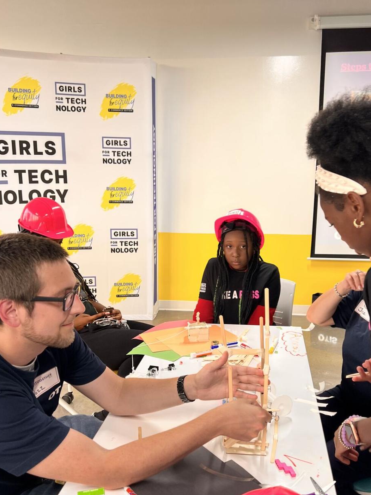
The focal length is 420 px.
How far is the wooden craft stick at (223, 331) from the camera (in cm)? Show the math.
Opposite edges: (221, 315), (225, 348)
True span ≈ 11.8 cm
Span in the image = √((225 - 221)² + (348 - 315)²) = 33 px
Depth = focal length × true span / span in the image = 420 × 11.8 / 33 = 150.2 cm
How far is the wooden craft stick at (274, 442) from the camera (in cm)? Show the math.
Opposite edges: (277, 416), (272, 463)
True span ≈ 15.8 cm
Span in the image = √((277 - 272)² + (463 - 416)²) = 47 px
Depth = focal length × true span / span in the image = 420 × 15.8 / 47 = 141.2 cm
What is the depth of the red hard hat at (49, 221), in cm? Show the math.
Opposite edges: (19, 229), (72, 229)
True span ≈ 36.7 cm
Span in the image = 72 - 19 = 53 px
Depth = focal length × true span / span in the image = 420 × 36.7 / 53 = 290.8 cm
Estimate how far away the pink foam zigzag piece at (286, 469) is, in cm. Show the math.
Opposite edges: (274, 462), (296, 474)
True span ≈ 7.8 cm
Span in the image = √((296 - 274)² + (474 - 462)²) = 25 px
Depth = focal length × true span / span in the image = 420 × 7.8 / 25 = 131.0 cm
